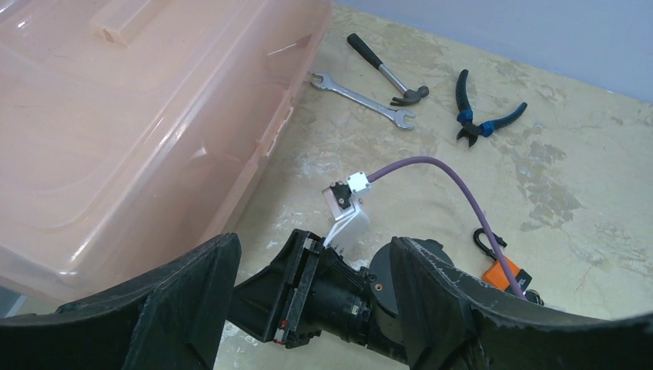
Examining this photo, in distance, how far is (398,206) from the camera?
1.445 feet

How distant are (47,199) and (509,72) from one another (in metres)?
0.66

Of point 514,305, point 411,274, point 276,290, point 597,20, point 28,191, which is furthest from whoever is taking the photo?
point 597,20

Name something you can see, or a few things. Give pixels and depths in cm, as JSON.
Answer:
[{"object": "pink bin", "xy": [115, 139], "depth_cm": 19.6}]

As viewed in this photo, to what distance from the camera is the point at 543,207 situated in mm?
470

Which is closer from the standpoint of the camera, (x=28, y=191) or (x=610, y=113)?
(x=28, y=191)

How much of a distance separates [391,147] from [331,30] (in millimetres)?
250

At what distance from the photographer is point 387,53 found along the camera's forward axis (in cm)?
56.4

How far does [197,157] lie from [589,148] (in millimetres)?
596

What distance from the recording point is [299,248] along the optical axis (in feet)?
0.95

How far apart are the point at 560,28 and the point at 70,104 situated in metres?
0.67

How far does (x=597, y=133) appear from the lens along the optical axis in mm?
548

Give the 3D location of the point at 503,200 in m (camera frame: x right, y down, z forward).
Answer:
(0.244, 0.017, 0.466)

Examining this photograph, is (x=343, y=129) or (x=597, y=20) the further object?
(x=597, y=20)

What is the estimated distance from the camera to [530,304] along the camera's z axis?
7.6cm

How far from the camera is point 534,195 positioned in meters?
0.48

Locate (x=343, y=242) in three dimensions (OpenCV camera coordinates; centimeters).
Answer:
(1.1, 5.5, 33.4)

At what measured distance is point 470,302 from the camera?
74mm
